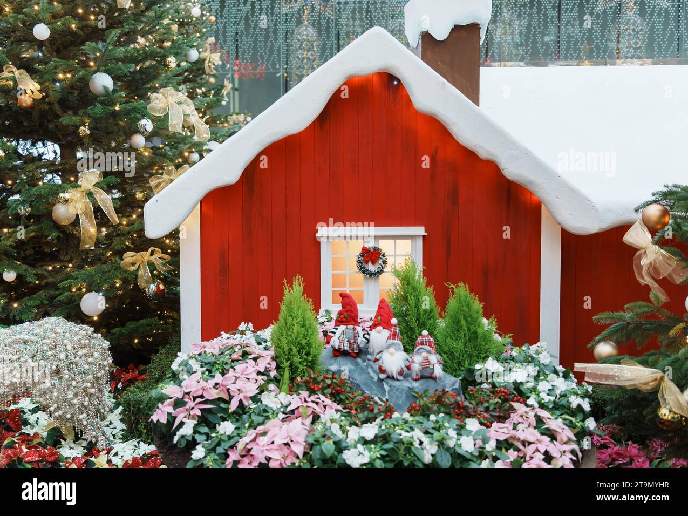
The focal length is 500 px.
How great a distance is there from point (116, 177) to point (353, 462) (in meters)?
5.10

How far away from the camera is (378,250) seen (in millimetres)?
5483

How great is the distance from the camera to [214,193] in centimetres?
547

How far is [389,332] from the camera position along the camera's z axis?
4.53 metres

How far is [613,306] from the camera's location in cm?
585

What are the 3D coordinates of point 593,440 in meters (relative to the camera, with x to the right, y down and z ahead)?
(2.15, 1.57, 4.32)

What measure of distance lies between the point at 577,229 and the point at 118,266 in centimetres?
548

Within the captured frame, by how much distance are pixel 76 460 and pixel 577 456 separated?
167 inches

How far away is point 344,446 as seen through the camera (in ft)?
11.5

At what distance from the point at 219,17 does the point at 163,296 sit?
851 cm

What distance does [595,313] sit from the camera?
19.2 ft

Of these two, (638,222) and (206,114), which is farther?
(206,114)

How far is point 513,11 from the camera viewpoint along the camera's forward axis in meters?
12.3

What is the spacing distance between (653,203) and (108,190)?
6652mm

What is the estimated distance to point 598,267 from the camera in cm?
584

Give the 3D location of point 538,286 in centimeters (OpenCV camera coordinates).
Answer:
(216, 32, 556)

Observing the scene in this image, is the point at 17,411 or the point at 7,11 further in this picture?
the point at 7,11

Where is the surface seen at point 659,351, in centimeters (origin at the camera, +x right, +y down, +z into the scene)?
(255, 75, 404)

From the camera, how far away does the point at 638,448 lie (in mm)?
4617

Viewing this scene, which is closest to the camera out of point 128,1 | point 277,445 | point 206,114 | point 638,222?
point 277,445

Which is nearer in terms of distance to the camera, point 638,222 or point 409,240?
point 638,222

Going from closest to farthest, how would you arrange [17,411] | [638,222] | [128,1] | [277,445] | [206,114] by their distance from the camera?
[277,445] < [638,222] < [17,411] < [128,1] < [206,114]

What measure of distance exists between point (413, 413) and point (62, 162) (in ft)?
18.7
